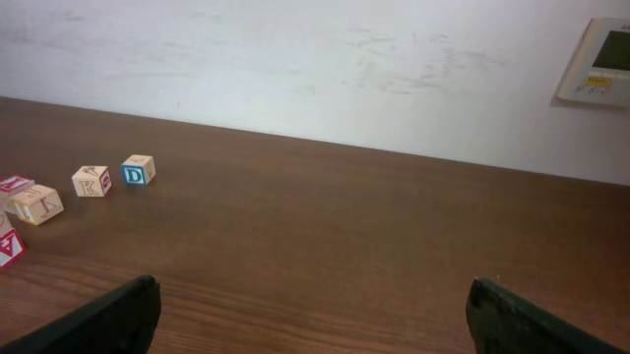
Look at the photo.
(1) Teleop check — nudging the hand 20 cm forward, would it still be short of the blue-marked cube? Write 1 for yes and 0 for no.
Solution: 1
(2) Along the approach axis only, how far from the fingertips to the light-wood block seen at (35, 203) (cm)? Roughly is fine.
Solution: 22 cm.
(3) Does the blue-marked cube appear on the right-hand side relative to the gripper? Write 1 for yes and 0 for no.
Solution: 0
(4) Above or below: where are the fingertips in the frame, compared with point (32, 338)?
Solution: Above.
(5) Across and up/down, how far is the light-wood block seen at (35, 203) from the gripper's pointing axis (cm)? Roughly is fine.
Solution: Left: 30 cm and down: 10 cm.
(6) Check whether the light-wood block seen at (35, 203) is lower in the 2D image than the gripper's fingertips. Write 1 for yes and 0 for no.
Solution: 0.
